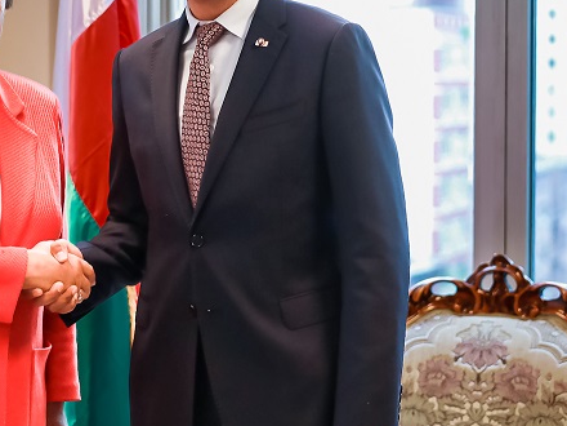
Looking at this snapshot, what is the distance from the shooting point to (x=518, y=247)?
3257 millimetres

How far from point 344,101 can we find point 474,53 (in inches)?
55.0

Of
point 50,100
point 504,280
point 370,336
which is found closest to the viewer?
point 370,336

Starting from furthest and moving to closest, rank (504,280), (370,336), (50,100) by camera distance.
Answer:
1. (504,280)
2. (50,100)
3. (370,336)

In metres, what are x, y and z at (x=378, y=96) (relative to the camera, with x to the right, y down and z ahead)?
(0.14, -0.18, 1.95)

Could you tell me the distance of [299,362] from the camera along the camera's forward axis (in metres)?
1.94

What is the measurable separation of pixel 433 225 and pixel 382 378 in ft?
4.90

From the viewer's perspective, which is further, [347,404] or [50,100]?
[50,100]

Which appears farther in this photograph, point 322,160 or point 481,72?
point 481,72

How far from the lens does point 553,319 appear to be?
298cm

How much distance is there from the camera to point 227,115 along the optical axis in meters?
1.94

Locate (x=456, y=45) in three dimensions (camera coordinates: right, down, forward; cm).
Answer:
(44, -42, 328)

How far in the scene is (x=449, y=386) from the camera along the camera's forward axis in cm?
292

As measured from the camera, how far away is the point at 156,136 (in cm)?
202

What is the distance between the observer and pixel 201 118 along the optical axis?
2000 mm

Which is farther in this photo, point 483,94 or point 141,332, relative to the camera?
point 483,94

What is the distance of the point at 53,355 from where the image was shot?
225cm

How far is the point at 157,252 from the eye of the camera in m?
2.04

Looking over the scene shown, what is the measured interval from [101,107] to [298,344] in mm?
1228

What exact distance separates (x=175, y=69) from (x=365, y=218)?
0.41 metres

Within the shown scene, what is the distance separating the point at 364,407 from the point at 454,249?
1503mm

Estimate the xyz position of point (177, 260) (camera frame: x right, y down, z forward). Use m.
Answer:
(-0.16, 0.07, 2.00)

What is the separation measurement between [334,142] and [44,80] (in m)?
1.83
